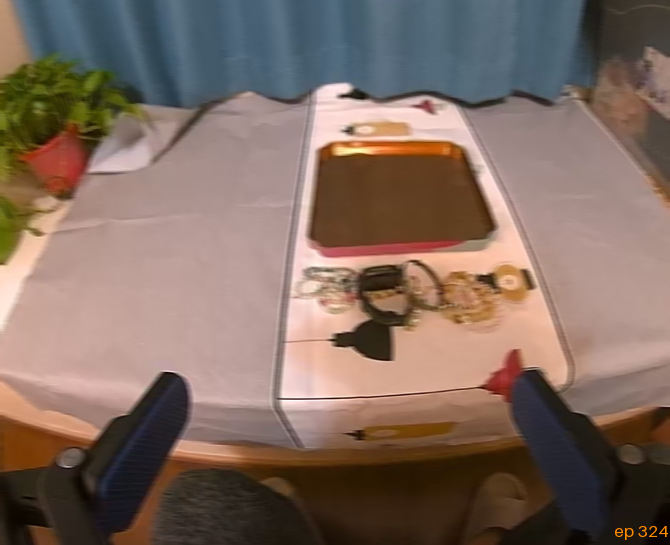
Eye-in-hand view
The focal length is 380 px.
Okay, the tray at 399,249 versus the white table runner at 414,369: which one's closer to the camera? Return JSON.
{"value": "white table runner"}

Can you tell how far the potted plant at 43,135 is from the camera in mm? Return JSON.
{"value_mm": 557}

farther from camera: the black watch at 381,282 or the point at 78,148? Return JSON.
{"value": "point at 78,148"}

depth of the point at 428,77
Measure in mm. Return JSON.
{"value_mm": 707}

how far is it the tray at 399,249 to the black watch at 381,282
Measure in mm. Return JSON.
{"value_mm": 62}

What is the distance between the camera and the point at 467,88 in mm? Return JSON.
{"value_mm": 681}

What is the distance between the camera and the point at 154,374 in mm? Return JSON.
{"value_mm": 397}

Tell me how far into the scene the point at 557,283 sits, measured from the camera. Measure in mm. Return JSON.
{"value_mm": 425}

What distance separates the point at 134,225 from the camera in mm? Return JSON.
{"value_mm": 573}

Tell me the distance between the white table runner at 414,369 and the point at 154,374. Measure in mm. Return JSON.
{"value_mm": 294}

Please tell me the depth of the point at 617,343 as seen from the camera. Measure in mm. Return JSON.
{"value_mm": 359}

